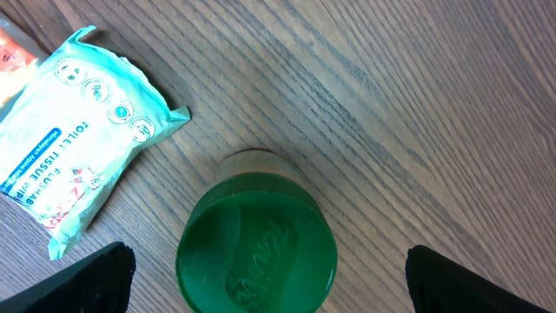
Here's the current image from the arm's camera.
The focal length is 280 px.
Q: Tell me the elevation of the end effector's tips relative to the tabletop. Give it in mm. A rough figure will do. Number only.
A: 99
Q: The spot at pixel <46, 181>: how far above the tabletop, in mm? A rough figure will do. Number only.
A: 32
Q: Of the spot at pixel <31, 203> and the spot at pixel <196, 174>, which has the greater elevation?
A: spot at pixel <31, 203>
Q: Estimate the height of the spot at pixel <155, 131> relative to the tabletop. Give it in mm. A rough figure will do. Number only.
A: 20
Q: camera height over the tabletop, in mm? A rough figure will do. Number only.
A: 186
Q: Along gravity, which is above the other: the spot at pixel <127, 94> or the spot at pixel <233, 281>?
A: spot at pixel <233, 281>
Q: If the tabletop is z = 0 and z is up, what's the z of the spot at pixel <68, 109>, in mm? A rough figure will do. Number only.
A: 27
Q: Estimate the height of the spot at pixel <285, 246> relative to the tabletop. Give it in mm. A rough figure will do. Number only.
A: 83
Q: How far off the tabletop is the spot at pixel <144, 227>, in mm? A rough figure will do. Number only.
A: 0
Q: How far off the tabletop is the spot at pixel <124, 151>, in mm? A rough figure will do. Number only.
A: 25
